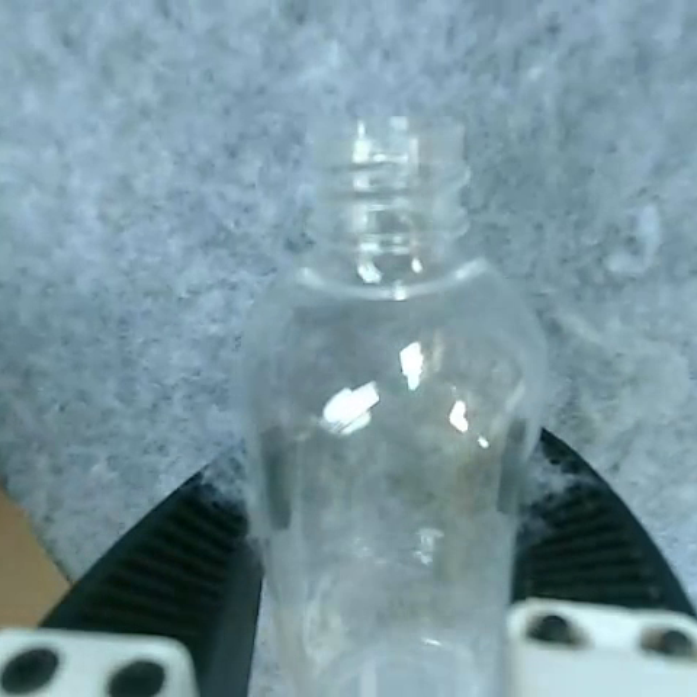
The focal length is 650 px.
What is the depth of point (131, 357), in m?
0.113
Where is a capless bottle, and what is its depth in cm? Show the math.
Location: (384, 436)
Edge pixels: (243, 406), (540, 406)
Apparent span = 540 - 243 = 297 px
Real span: about 5.4 cm
Distance from the camera = focal length * real span / apparent span = 650 * 5.4 / 297 = 11.8 cm
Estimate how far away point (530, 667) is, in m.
0.073
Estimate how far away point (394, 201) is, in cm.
9.4
